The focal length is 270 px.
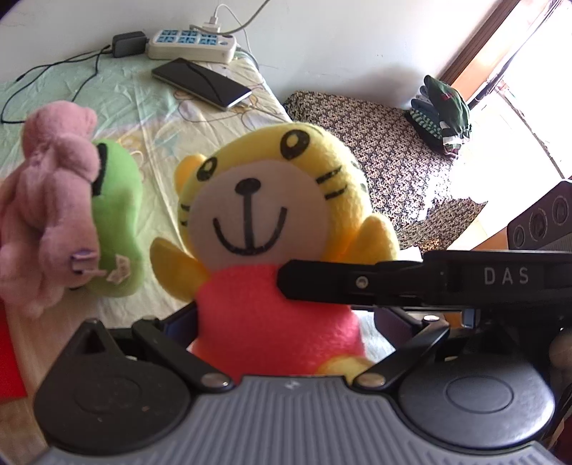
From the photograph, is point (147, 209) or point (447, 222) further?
point (447, 222)

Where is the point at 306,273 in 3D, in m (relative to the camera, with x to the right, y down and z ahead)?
(0.004, 0.014, 0.102)

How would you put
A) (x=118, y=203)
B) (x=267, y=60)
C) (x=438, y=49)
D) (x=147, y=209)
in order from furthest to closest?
(x=438, y=49), (x=267, y=60), (x=147, y=209), (x=118, y=203)

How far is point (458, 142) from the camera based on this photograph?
80.1 cm

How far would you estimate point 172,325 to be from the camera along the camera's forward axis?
93 millimetres

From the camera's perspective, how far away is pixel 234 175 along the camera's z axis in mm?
114

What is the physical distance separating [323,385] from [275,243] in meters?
0.06

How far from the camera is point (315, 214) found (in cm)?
11.3

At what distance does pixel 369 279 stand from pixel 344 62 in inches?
32.13

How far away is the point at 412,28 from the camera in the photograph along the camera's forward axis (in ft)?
1.99

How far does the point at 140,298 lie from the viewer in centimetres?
19.4

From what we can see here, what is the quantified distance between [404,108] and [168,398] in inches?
48.45

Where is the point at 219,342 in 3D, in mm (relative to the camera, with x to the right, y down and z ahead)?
(-32, 43, 102)

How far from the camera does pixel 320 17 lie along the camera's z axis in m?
0.51

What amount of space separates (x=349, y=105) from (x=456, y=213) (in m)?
0.52

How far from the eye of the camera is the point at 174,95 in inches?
12.67

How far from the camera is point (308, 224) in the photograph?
114mm

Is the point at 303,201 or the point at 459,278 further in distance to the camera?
the point at 303,201

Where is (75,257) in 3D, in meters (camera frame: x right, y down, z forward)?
(-0.114, 0.010, 0.103)

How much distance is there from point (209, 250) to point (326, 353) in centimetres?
6.8

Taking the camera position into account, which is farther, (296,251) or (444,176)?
(444,176)

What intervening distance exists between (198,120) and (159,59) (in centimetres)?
20.9

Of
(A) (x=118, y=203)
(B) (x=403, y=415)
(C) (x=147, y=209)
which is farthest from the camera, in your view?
(C) (x=147, y=209)
